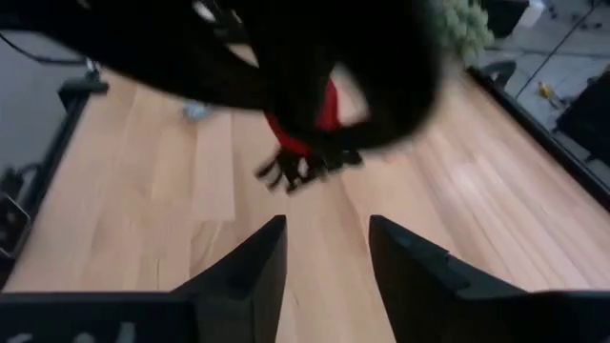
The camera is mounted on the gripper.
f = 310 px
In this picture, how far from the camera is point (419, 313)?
approximately 71 mm

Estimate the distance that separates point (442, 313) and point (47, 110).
approximately 526 mm

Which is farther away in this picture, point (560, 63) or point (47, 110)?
point (560, 63)

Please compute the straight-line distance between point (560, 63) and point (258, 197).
approximately 4051 mm

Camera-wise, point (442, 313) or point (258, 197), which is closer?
point (442, 313)

